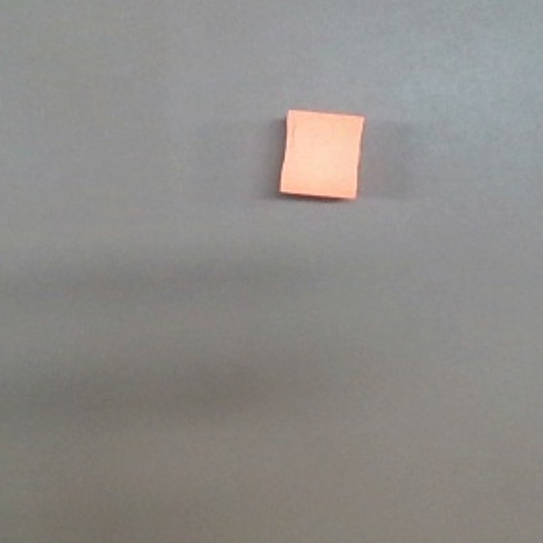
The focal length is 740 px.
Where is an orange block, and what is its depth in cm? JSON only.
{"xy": [321, 139], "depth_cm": 57.1}
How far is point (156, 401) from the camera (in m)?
0.674
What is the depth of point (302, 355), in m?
0.661
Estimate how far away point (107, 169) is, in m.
0.637
